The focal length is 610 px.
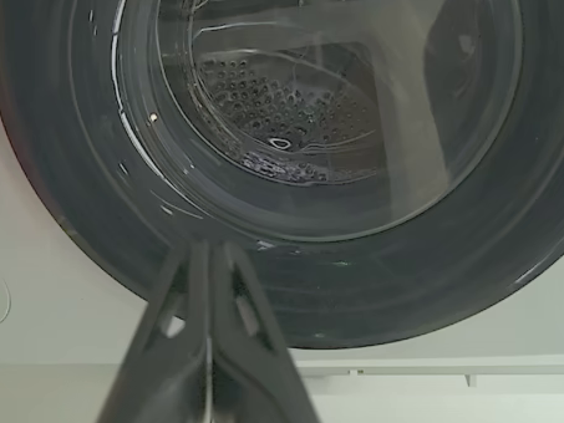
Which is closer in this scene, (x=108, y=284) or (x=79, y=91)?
(x=79, y=91)

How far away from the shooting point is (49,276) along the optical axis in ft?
1.830

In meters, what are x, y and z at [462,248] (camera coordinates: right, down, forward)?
(0.139, 0.030, 0.490)

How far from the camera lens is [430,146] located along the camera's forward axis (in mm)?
498

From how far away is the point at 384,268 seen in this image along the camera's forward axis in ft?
1.647

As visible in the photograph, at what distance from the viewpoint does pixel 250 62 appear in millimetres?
491

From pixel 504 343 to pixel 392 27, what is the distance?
0.951ft

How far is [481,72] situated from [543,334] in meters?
0.227

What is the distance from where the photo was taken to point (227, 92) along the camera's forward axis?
0.500 metres

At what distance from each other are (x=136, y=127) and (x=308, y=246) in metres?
0.170

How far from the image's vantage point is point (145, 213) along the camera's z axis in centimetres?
48.0

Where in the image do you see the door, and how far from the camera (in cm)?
(335,31), 47.8 cm

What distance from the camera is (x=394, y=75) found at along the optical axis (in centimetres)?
48.7

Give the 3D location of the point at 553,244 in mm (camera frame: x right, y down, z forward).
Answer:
(193, 24, 458)

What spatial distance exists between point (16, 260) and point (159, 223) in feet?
0.553

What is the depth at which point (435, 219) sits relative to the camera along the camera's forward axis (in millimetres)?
492
